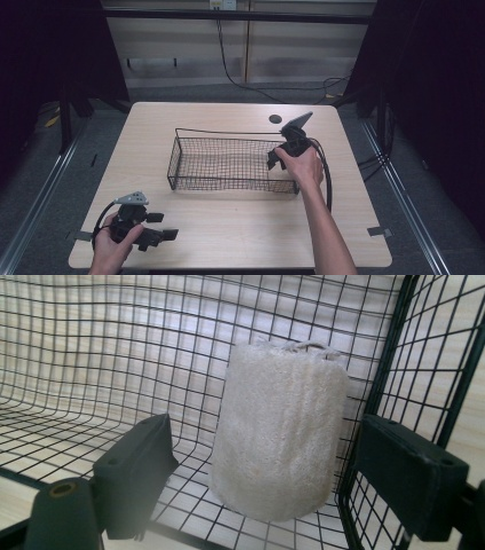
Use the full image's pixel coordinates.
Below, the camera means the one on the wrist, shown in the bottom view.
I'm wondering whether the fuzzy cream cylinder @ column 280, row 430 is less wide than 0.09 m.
Yes
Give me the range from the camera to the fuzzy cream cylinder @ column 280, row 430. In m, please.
0.105 m or so.
